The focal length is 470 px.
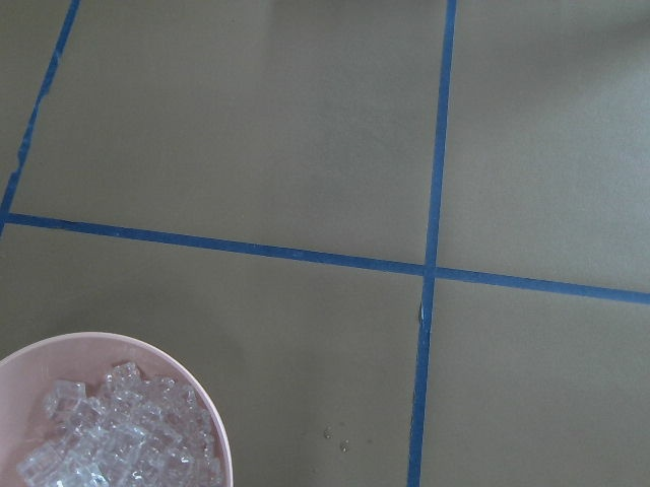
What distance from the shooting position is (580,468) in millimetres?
383

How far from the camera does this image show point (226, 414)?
0.395 m

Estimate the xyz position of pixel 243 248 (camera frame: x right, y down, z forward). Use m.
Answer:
(-0.076, 0.006, 0.433)

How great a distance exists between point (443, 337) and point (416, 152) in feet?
0.583

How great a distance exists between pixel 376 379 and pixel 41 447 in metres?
0.266

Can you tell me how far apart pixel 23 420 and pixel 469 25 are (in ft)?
1.798

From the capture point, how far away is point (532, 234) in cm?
43.6

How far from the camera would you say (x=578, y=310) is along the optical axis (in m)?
0.417

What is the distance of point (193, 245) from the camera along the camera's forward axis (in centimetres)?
43.4

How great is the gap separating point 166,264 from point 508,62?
1.303 ft

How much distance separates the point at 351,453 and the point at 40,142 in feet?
1.360

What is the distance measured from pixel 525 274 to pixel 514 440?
14.3cm

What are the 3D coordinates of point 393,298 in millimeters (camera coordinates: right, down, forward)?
(60, 51, 420)

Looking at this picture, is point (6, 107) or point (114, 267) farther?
point (6, 107)

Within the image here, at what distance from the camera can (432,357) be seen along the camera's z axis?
0.406m

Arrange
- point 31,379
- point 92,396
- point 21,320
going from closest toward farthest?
point 31,379 → point 92,396 → point 21,320

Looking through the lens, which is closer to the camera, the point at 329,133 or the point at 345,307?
the point at 345,307

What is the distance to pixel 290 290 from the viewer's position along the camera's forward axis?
0.423 metres

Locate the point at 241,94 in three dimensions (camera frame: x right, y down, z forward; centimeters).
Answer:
(-8.6, -14.9, 47.6)

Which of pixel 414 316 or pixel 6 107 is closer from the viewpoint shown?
pixel 414 316

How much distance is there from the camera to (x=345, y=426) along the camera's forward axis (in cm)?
39.2

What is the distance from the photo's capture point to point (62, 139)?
46.3 cm

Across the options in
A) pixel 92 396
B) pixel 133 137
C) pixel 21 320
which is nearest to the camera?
pixel 92 396
